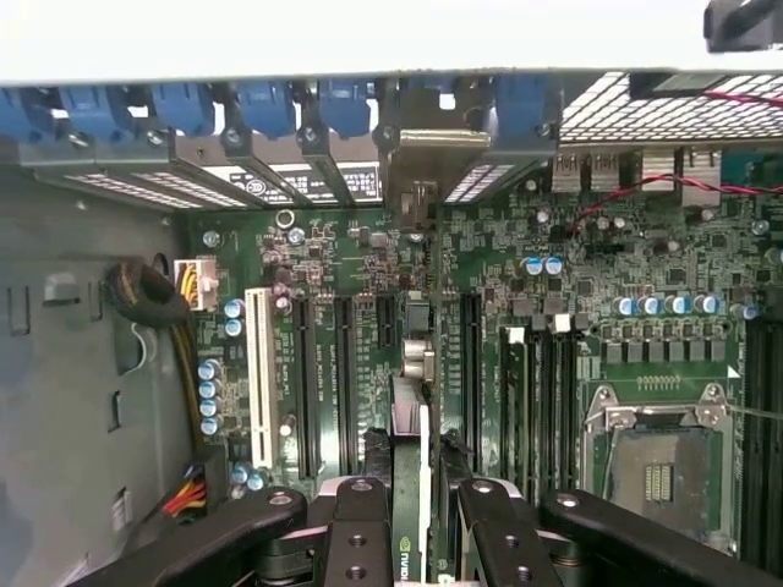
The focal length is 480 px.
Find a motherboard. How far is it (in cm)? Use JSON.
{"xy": [575, 354], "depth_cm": 23.3}
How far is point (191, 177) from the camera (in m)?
0.149
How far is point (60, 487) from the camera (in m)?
0.152
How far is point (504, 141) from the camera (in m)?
0.126
